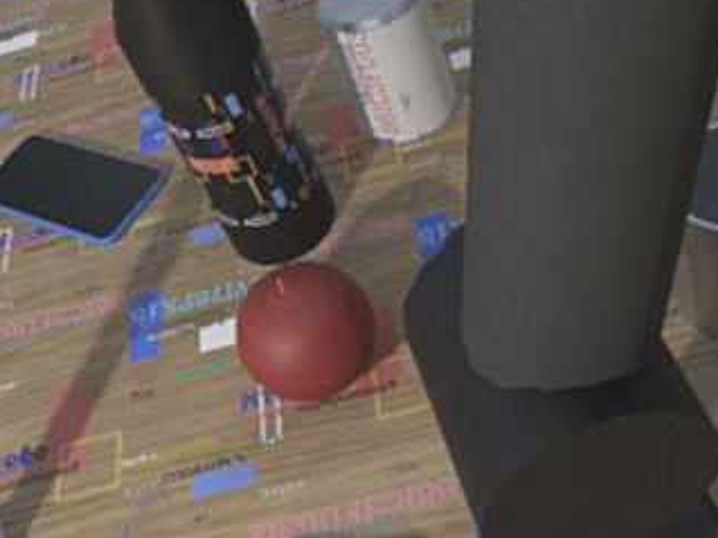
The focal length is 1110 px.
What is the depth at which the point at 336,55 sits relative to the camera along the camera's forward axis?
28.94 inches

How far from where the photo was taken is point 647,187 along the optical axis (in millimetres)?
302

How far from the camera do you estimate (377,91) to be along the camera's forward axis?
2.436 ft

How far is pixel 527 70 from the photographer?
28.1cm

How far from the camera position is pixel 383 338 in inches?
26.73

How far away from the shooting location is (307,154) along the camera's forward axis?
28.01 inches

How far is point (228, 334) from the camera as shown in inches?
28.23

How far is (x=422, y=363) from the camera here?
1.393ft
